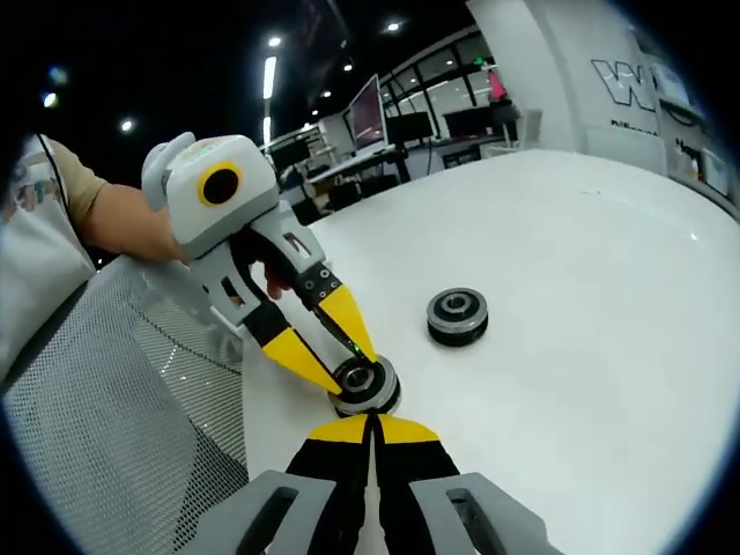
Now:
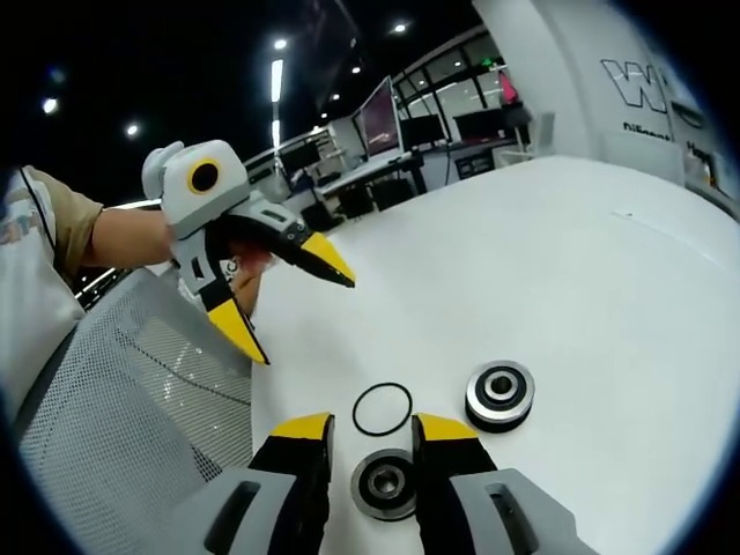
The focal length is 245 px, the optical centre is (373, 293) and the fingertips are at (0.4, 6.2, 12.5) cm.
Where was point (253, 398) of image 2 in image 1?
[245, 372]
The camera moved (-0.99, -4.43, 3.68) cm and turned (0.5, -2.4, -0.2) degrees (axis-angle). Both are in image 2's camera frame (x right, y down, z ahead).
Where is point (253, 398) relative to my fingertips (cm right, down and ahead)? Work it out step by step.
Same point in image 1: (245, 372)
Lens distortion: too large to triangulate
Depth by eye ≈ 20.4 cm
Right of the camera ≈ -11.7 cm
Down from the camera ≈ 10.3 cm
From the fingertips = (right, down, depth) - fingertips = (-11.7, 10.3, 20.4) - (0.4, 6.2, 12.5) = (-12.1, 4.1, 7.9) cm
Between the fingers? no
